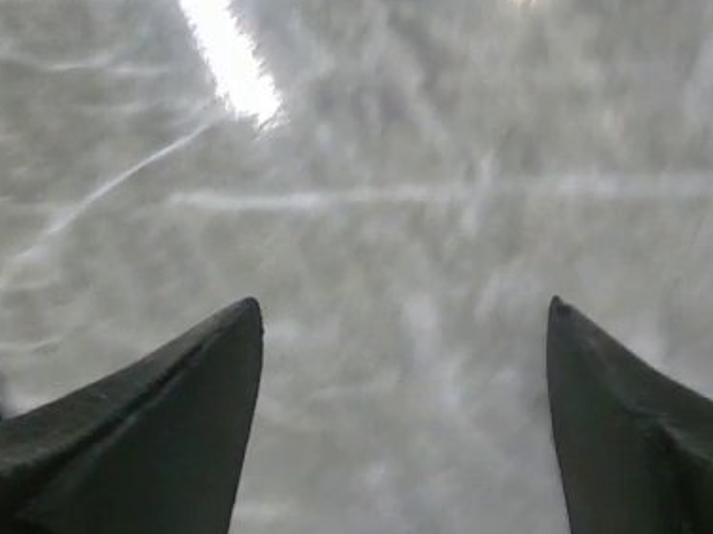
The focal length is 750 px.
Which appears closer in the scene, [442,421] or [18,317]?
[442,421]

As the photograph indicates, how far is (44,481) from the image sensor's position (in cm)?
7.2

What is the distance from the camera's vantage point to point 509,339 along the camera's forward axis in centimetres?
28.0

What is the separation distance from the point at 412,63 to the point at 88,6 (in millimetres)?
126

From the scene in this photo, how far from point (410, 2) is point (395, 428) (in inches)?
6.37

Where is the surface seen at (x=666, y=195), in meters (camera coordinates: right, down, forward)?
(0.113, -0.026, 0.261)

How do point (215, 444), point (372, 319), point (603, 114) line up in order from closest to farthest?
point (215, 444) → point (603, 114) → point (372, 319)

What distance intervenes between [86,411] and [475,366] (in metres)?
0.206

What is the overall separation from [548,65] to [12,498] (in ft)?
0.775

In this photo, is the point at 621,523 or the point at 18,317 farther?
the point at 18,317

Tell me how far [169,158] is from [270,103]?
45 mm

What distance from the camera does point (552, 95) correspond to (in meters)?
0.262

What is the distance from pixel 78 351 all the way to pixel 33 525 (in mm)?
256

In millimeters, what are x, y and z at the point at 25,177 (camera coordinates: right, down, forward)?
(-130, -36, 304)

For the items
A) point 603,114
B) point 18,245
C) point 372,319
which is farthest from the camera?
point 18,245

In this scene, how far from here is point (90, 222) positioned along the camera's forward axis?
0.302m

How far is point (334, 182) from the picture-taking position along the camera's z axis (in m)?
0.282

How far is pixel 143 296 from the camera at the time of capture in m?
0.303

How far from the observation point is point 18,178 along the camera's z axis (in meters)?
0.305

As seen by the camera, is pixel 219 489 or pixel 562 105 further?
pixel 562 105

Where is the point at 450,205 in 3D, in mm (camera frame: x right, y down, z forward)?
(35, -23, 275)

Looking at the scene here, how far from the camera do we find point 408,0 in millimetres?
266

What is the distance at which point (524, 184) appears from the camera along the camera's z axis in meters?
0.269
